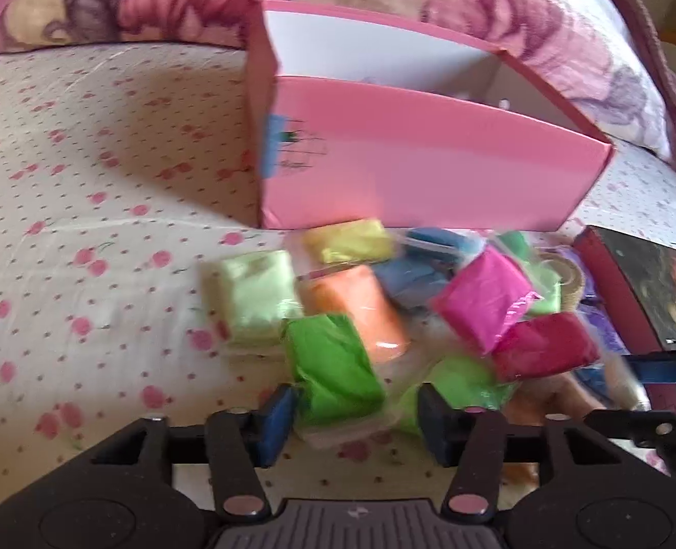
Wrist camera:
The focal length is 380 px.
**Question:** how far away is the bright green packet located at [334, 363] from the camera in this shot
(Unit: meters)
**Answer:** 0.162 metres.

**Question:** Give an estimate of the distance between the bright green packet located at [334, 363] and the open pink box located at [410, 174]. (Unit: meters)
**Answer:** 0.134 metres.

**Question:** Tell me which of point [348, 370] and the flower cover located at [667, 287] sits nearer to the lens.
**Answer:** Point [348, 370].

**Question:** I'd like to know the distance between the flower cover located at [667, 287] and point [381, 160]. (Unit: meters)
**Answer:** 0.298 metres.

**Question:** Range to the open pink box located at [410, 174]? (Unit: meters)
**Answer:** 0.235 metres.

